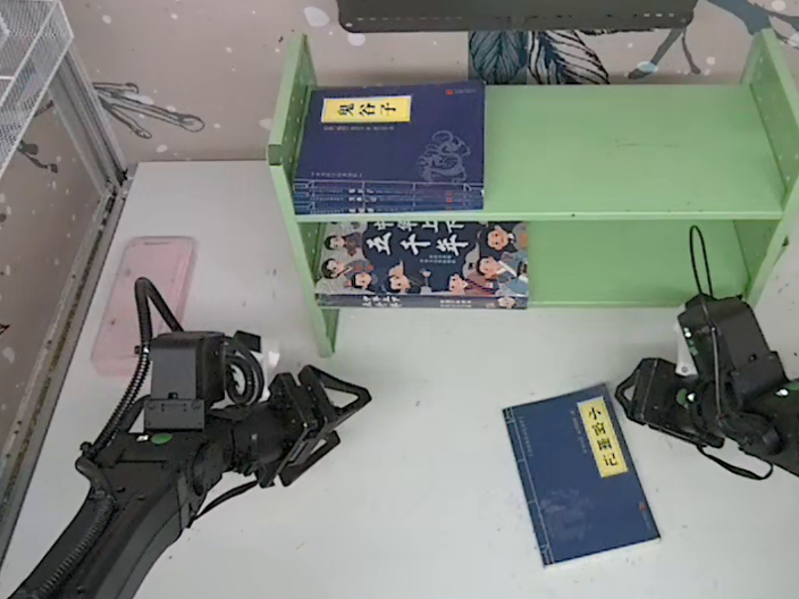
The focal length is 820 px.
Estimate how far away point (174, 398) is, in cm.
68.1
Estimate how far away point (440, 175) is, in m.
0.804
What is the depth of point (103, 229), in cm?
122.1
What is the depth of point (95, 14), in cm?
107.1
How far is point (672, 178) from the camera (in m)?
0.839
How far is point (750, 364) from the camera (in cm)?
70.8
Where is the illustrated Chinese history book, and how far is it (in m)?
(361, 263), 0.923 m
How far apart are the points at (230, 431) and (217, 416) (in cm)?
1.8
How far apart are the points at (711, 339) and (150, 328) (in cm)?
48.2
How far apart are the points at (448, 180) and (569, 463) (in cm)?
35.6
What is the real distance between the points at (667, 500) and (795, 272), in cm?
37.9
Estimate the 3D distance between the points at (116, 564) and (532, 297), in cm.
51.0
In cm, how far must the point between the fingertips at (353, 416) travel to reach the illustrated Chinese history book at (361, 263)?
17.1
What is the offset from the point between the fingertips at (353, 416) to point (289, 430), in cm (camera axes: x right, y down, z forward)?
-4.6, -0.8, -9.4
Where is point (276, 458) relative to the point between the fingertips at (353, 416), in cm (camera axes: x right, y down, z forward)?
-5.9, 1.9, -8.9
